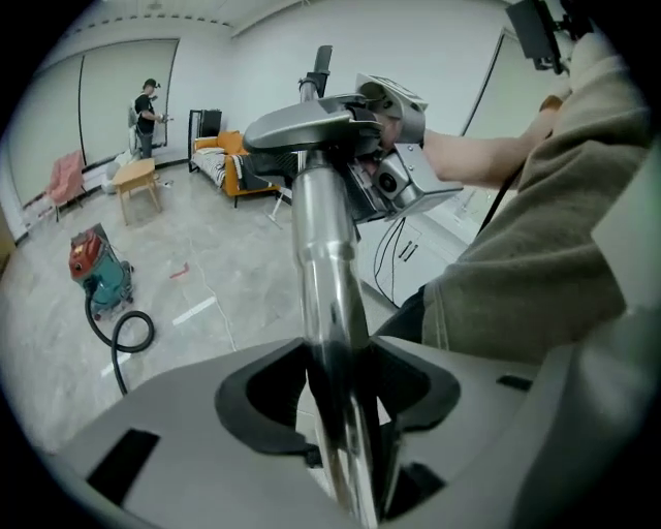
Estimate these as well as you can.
how far away is the spot at pixel x=209, y=339 from the camera in this shot
Give it in cm. ~64.1 centimeters
At what distance from the camera does the shiny metal tube @ x=322, y=258 appear in cm? ~10.2 centimeters
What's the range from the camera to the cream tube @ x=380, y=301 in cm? not found
Find the depth of the spot at pixel x=260, y=278. Give it in cm. ~101.1 centimeters
